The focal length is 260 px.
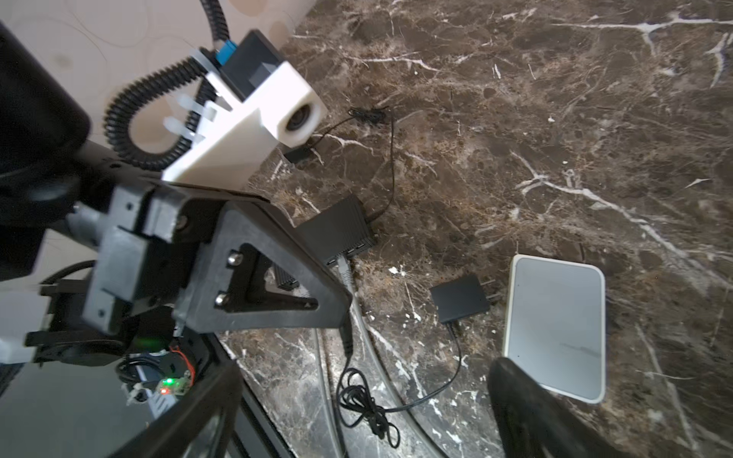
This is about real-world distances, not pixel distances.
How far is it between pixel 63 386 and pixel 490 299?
0.712 meters

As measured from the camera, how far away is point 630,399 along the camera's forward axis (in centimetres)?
20.5

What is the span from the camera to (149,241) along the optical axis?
0.107m

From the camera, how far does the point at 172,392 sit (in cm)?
34.3

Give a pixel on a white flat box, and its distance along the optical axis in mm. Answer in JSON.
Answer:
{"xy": [556, 329], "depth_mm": 219}

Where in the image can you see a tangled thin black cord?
(367, 412)

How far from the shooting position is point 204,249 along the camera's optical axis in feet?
0.428

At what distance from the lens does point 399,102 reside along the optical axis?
1.310 ft

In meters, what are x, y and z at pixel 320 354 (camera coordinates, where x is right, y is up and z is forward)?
(-0.056, -0.143, 0.307)

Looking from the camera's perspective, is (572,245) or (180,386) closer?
(572,245)

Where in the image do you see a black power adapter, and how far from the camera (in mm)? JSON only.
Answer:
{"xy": [460, 299], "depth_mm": 252}

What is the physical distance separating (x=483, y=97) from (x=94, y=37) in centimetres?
62.1

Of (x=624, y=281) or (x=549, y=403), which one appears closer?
(x=549, y=403)

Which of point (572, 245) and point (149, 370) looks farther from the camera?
point (149, 370)

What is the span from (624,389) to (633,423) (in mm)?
22

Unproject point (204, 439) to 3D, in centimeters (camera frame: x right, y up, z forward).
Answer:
(-5.0, -6.1, 7.8)

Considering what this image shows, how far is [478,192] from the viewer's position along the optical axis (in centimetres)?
30.7

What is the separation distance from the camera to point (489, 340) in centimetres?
25.3

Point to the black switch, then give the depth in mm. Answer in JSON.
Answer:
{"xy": [341, 228], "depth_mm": 327}

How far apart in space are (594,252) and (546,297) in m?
0.070

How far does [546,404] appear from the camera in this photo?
71 mm
